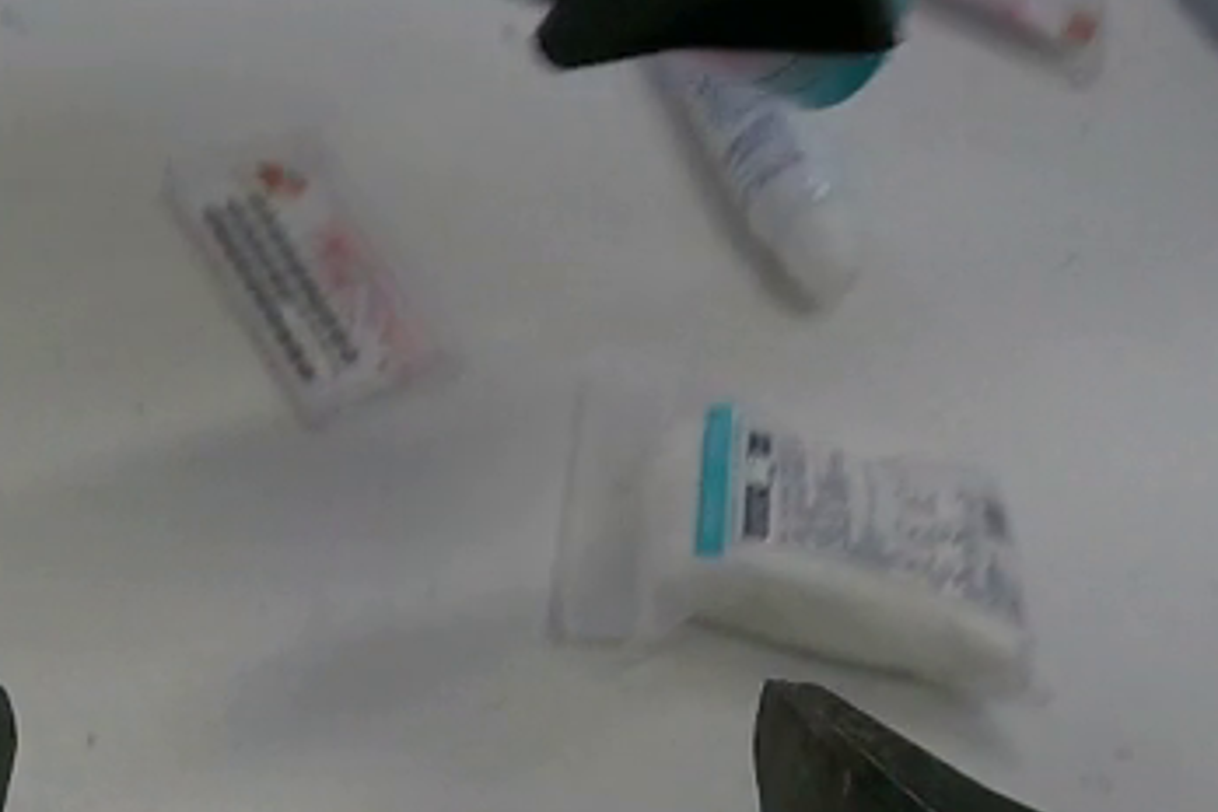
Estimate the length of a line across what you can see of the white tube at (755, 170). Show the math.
True span ~ 3.9 cm
Edge pixels: (721, 197), (802, 136)
Span in the image = sqrt((802 - 721)**2 + (197 - 136)**2) = 101 px
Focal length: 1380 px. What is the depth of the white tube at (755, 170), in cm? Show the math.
Distance = focal length * true span / span in the image = 1380 * 3.9 / 101 = 53.3 cm
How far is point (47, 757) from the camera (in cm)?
40.2
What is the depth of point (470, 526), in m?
0.47
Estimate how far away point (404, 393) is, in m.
0.49
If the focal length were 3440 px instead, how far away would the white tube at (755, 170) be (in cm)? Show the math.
Distance = focal length * true span / span in the image = 3440 * 3.9 / 101 = 132.8 cm
